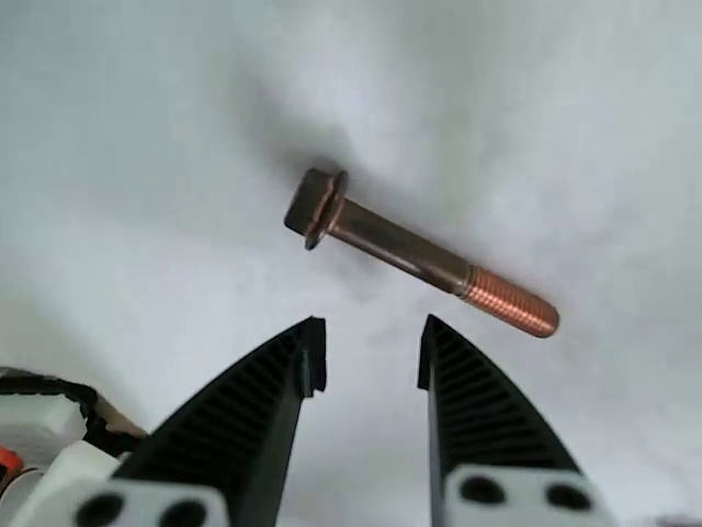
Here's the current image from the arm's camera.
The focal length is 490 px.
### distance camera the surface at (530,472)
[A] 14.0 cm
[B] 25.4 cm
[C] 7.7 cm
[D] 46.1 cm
[C] 7.7 cm

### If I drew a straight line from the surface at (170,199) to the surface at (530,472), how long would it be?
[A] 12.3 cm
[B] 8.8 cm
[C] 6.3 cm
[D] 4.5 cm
[A] 12.3 cm

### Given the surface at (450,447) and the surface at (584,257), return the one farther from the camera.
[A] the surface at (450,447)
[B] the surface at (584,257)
[B] the surface at (584,257)

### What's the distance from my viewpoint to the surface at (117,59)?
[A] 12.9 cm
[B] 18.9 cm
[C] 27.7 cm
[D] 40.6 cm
[A] 12.9 cm

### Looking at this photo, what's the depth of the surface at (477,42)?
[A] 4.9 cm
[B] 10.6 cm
[B] 10.6 cm

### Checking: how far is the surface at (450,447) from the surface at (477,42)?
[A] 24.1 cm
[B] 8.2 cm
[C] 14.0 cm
[B] 8.2 cm

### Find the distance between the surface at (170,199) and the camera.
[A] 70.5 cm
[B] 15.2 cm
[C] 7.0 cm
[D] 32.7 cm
[B] 15.2 cm

